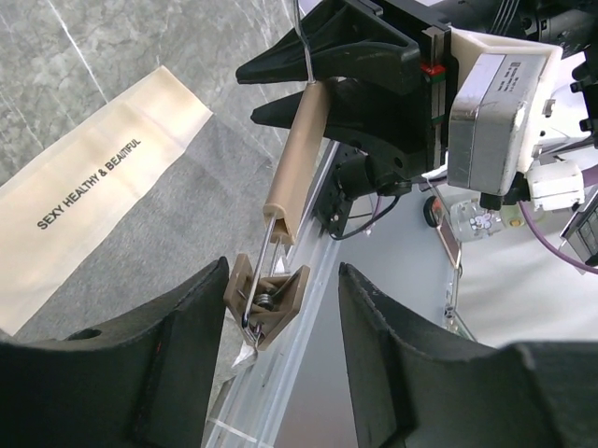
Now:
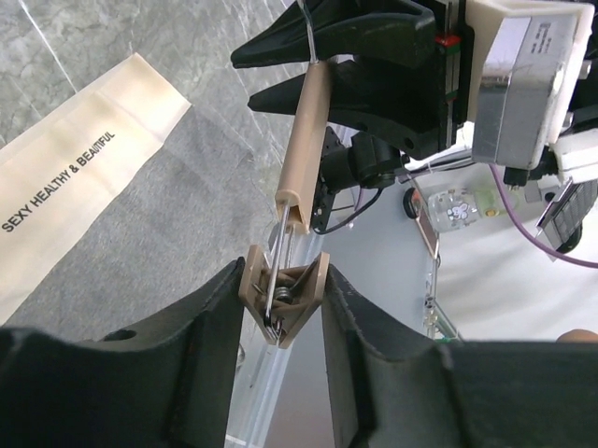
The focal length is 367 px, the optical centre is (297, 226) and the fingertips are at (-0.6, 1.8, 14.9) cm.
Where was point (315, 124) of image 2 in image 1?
[307, 141]
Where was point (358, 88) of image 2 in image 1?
[355, 106]
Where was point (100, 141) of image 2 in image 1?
[127, 147]
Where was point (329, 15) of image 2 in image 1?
[329, 37]
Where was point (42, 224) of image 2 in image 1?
[72, 223]
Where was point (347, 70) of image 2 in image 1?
[346, 89]
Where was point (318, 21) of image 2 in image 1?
[317, 44]
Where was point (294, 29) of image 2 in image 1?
[295, 50]
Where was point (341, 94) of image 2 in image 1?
[338, 112]
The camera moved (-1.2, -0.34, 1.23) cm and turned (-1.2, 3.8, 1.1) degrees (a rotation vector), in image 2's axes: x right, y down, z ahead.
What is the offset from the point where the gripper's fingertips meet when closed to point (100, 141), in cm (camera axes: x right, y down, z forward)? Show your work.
In image 1: (127, 147)
Lens distortion: small
Without the rotation = (127, 147) rotated by (1.2, -3.8, -1.1) degrees = (94, 140)
Disparity in x = 94 - 100 = -6 px, too small to triangulate
Depth by eye ≈ 32.8 cm
Right of the camera ≈ -17.8 cm
Down from the camera ≈ -7.7 cm
From the fingertips = (right, down, depth) - fingertips = (-17.8, -7.7, 32.8) - (-0.6, 1.8, 14.9) = (-17.2, -9.5, 17.9) cm
Would the fingertips close on that exact spot? no
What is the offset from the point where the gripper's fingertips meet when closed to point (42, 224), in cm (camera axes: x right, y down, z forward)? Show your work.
In image 1: (72, 223)
Lens distortion: small
Without the rotation = (72, 223) rotated by (1.2, -3.8, -1.1) degrees = (37, 220)
Disparity in x = 37 - 42 = -5 px, too small to triangulate
Depth by eye ≈ 27.9 cm
Right of the camera ≈ -19.7 cm
Down from the camera ≈ -0.1 cm
From the fingertips = (right, down, depth) - fingertips = (-19.7, -0.1, 27.9) - (-0.6, 1.8, 14.9) = (-19.1, -1.9, 13.0) cm
Would the fingertips close on that exact spot? no
